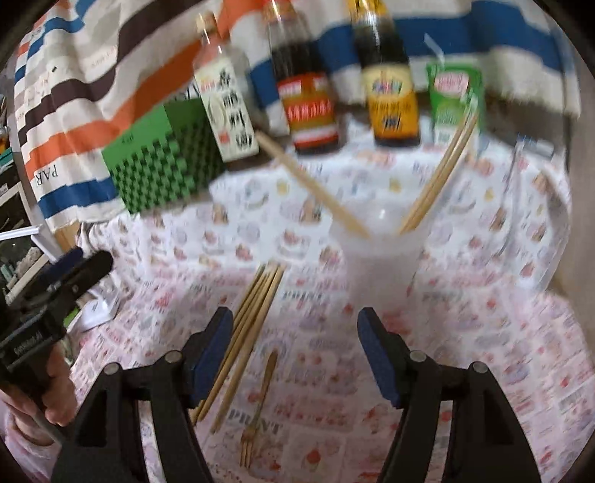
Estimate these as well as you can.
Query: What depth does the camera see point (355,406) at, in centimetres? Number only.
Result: 15
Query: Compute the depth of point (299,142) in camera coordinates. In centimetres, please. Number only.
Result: 27
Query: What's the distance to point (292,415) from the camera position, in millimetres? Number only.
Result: 157
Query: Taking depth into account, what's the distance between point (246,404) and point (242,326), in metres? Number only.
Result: 0.10
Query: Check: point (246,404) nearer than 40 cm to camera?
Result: Yes
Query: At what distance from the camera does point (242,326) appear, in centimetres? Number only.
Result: 26
